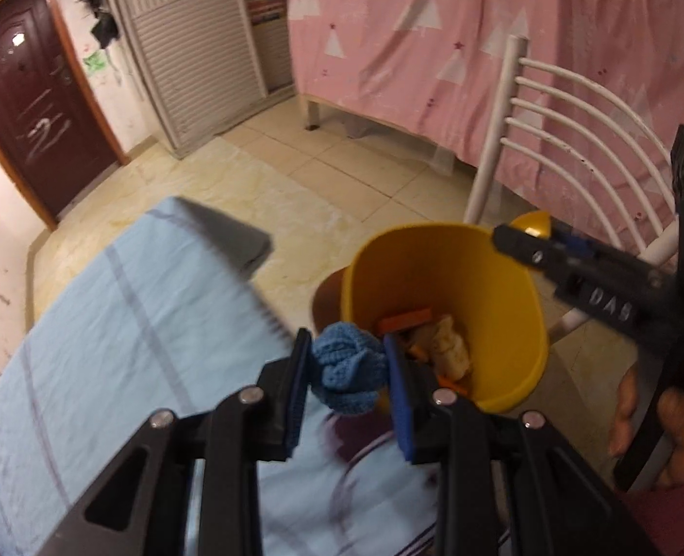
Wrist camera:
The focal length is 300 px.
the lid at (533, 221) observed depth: 0.160m.
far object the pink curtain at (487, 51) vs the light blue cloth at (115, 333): The pink curtain.
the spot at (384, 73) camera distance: 1.040m.
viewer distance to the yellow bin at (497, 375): 0.348m.
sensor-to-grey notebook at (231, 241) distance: 0.369m.
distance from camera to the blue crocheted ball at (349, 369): 0.098m.
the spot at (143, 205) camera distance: 1.465m.
